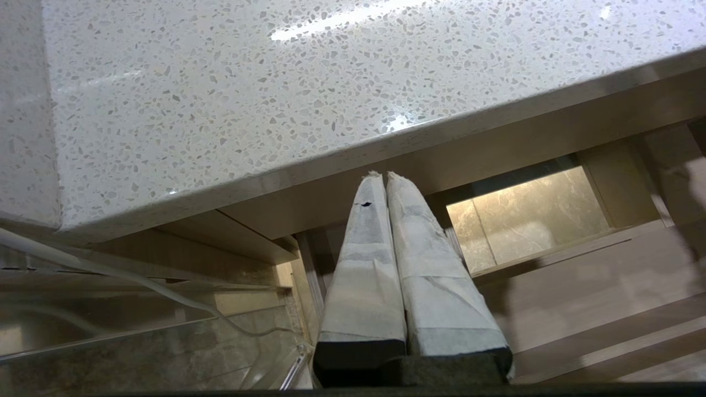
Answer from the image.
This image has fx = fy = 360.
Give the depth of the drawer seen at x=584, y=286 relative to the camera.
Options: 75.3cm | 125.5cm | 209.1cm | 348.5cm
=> 75.3cm
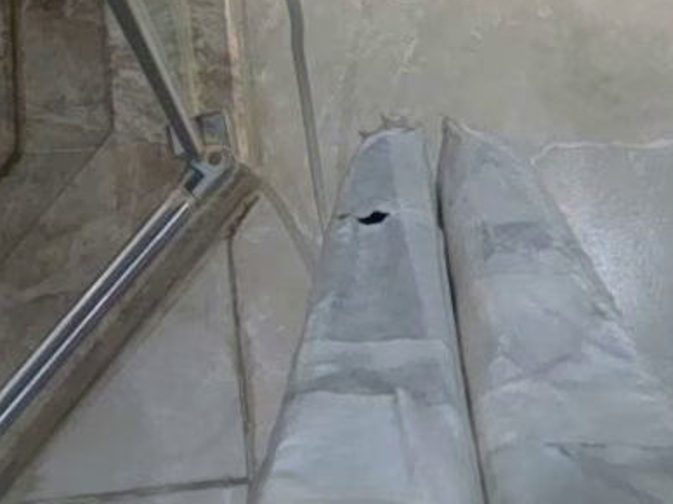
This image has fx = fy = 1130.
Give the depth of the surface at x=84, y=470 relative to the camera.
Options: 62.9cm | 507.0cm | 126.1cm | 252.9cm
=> 62.9cm
